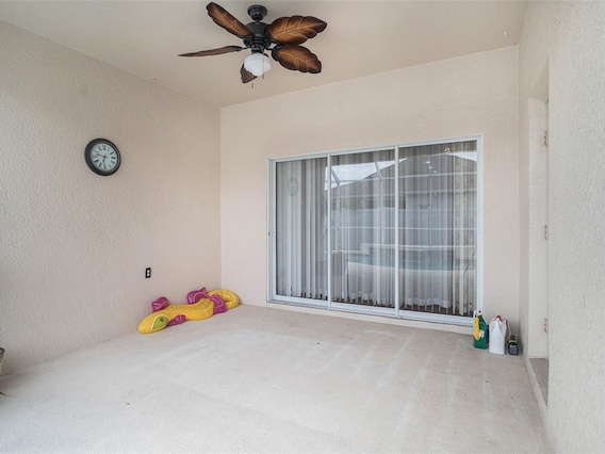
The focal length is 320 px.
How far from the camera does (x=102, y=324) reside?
132 inches

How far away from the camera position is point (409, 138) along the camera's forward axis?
11.9ft

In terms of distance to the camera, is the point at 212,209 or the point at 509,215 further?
the point at 212,209

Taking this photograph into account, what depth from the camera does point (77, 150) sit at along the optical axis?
3166 mm

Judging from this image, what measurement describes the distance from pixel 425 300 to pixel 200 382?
8.22 ft

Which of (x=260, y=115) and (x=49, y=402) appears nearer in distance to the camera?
(x=49, y=402)

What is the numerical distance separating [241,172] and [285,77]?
4.91 ft

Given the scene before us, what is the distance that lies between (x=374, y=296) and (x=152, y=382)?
8.27ft

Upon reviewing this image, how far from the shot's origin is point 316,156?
426 cm

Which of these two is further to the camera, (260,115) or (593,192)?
(260,115)

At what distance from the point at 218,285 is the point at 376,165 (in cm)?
283

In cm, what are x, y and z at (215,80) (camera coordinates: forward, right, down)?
(385, -102, -173)

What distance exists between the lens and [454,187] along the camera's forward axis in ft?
11.4

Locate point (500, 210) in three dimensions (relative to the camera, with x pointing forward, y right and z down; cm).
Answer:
(322, 198, -17)

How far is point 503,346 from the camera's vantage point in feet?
9.30

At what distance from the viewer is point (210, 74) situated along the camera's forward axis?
3672mm

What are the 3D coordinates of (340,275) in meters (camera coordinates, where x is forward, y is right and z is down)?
(4.17, 0.49, 0.62)

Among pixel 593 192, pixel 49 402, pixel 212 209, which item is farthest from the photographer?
pixel 212 209

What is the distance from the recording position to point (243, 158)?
4.70 m

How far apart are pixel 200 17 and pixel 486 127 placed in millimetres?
2838

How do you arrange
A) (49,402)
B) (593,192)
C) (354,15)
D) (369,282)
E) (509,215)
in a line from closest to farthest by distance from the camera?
1. (593,192)
2. (49,402)
3. (354,15)
4. (509,215)
5. (369,282)

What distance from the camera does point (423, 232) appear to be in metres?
3.62

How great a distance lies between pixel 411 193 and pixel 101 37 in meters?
3.40
